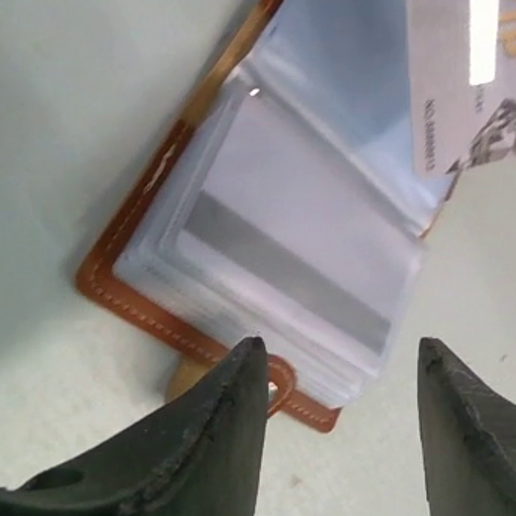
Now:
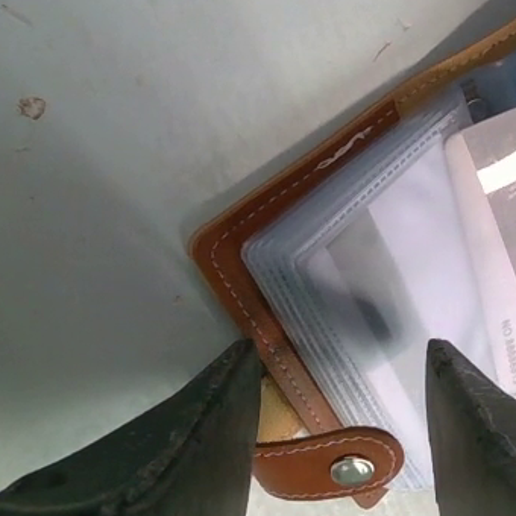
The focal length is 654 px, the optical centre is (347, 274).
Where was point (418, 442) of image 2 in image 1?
[304, 348]
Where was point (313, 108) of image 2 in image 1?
[175, 77]
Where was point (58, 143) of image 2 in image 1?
out of view
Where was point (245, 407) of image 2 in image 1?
on the gripper
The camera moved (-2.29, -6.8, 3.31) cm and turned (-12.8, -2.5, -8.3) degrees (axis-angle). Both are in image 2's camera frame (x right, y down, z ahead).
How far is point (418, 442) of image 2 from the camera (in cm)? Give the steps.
Same point in image 1: (304, 348)
Lens distortion: small
Without the rotation = (304, 348) rotated by (12.8, 2.5, 8.3) degrees = (333, 197)
Shift in y = 197 - 442 = -245 px
Pixels from centre = 197 - 274 = -77 px
Depth = (focal length · move down - pixels from centre · move ahead) / shift = (654 · (-6.8) - (-77) · 3.31) / (-245) = (-4447.2 - (-254.87)) / (-245) = -4192.33 / (-245) = 17.1 cm
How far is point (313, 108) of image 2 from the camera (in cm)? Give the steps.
Same point in image 1: (175, 77)
Lens distortion: small
Without the rotation = (175, 77) rotated by (12.8, 2.5, 8.3) degrees = (233, -117)
Shift in y = -117 - 108 = -225 px
Pixels from centre = -117 - 274 = -391 px
Depth = (focal length · move down - pixels from centre · move ahead) / shift = (654 · (-6.8) - (-391) · 3.31) / (-225) = (-4447.2 - (-1294.21)) / (-225) = -3152.99 / (-225) = 14.0 cm
